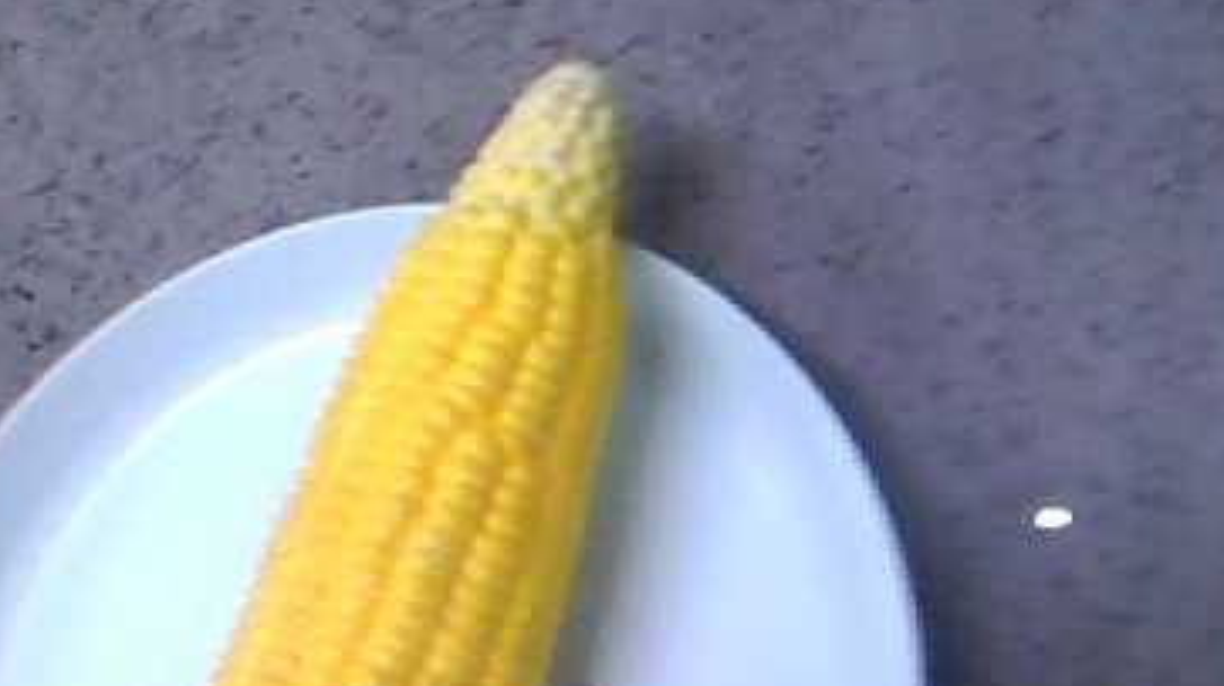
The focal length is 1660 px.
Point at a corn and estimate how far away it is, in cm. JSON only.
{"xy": [393, 643], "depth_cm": 23.7}
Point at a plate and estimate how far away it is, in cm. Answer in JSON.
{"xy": [62, 609], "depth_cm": 31.0}
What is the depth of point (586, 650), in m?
0.275
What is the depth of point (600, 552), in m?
0.281
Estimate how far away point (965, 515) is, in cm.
26.4
